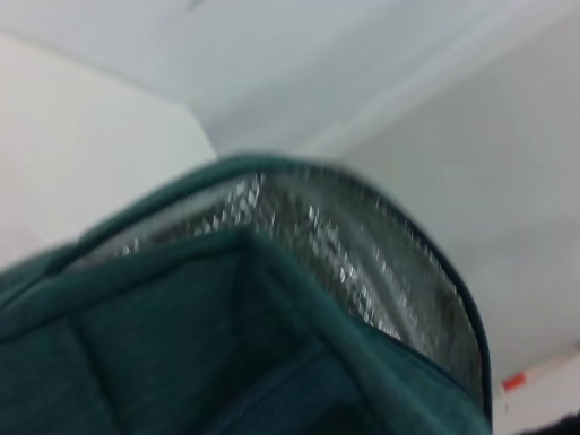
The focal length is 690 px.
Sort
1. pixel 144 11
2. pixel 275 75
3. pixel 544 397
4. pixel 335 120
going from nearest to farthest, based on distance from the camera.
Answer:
pixel 144 11, pixel 275 75, pixel 335 120, pixel 544 397

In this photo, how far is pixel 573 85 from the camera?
54.27 inches

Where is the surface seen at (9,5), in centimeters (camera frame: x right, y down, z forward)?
(-20.1, -15.2, 49.5)

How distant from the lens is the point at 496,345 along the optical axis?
1454mm

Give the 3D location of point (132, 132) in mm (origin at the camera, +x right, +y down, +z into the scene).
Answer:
(-150, -81, 657)

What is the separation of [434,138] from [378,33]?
0.55m

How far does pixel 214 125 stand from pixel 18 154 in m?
0.51

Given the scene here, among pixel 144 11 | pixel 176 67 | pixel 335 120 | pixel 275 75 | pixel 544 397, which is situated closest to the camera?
pixel 144 11

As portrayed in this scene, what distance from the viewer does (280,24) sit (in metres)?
0.76

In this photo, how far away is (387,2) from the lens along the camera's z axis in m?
0.85

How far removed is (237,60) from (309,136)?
1.636ft

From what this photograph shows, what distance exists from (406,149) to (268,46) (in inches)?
28.72

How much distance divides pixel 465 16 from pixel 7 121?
2.595ft

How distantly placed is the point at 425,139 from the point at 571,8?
1.223ft

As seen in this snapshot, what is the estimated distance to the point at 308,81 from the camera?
3.224 feet

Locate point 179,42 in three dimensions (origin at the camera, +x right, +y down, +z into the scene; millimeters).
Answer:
(-109, -172, 676)

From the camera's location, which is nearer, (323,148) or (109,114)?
(109,114)

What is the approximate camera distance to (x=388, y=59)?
107.5 cm

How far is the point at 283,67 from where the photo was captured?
2.891ft

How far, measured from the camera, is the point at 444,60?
1.25 metres

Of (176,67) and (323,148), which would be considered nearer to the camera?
(176,67)

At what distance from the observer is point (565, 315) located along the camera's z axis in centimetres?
142.8

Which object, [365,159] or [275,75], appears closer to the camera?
[275,75]
